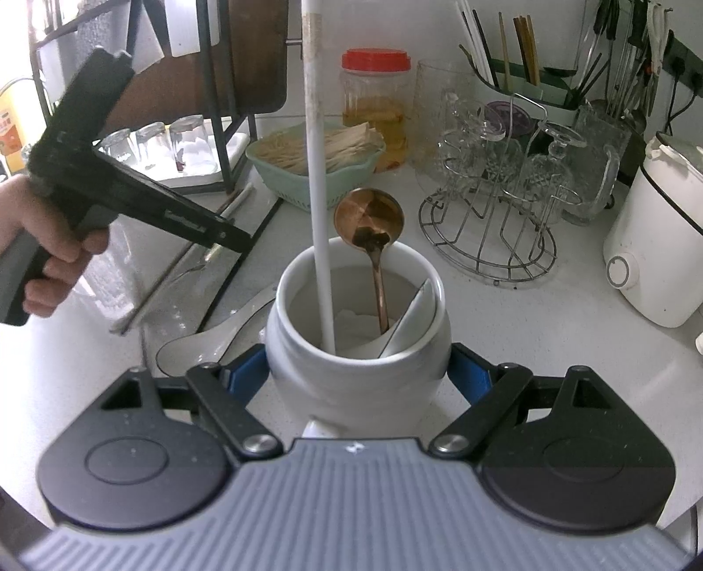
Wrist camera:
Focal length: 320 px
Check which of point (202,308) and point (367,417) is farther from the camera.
Point (202,308).
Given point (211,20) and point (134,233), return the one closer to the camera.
Point (211,20).
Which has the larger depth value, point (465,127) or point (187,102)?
Point (187,102).
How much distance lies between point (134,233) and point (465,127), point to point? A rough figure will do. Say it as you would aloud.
Four hundred eleven millimetres.
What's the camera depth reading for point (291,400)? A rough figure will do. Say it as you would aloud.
One hundred thirteen millimetres.
